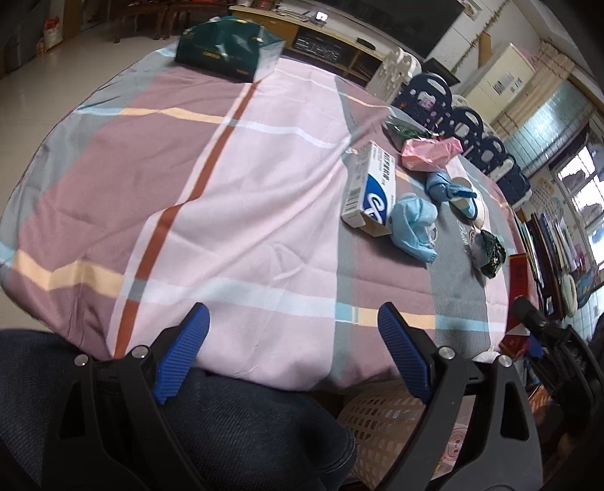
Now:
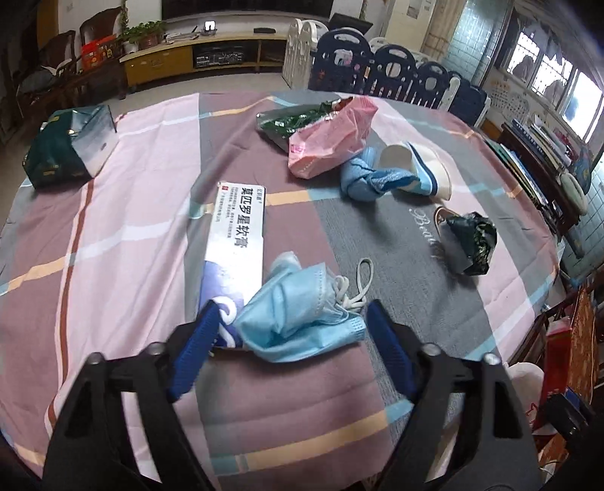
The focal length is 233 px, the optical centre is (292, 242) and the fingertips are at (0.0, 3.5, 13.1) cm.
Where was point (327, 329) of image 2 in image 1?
[422, 242]
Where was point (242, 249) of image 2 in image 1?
[386, 180]
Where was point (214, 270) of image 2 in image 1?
[374, 181]
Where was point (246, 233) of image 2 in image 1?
[388, 174]
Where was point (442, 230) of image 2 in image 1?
[475, 237]
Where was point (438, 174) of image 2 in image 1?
[479, 209]
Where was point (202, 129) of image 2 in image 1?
[342, 102]
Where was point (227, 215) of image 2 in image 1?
[378, 159]
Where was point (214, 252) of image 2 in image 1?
[373, 173]
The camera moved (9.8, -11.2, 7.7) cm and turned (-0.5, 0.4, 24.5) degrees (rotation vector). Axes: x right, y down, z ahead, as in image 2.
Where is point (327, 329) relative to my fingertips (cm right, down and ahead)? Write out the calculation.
Match in image 1: (422, 242)
Lens distortion: too large to triangulate
Estimated depth ≈ 13.7 cm
Right of the camera ≈ 2.2 cm
Down from the camera ≈ 5.4 cm
From the fingertips = (right, down, depth) - fingertips = (2.2, 5.4, 13.7) - (0.0, 3.5, 13.1) = (2.2, 1.9, 0.6) cm
Between the fingers? no
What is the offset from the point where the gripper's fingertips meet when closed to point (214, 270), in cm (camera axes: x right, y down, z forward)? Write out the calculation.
Match in image 1: (374, 181)
Lens distortion: small
Without the rotation = (374, 181) rotated by (0.5, -0.4, -24.5) degrees = (339, 151)
Shift in x = 339 - 214 = 125 px
Pixels from centre = 339 - 292 = 47 px
Depth = (focal length * move right - pixels from centre * move ahead) / shift = (233 * 9.8 - 47 * 7.7) / 125 = (2283.4 - 361.9) / 125 = 1921.5 / 125 = 15.4 cm
Right of the camera ≈ -5.3 cm
Down from the camera ≈ 2.0 cm
From the fingertips = (right, down, depth) - fingertips = (-5.3, 2.0, 15.4) - (0.0, 3.5, 13.1) = (-5.3, -1.5, 2.3) cm
Between the fingers? no
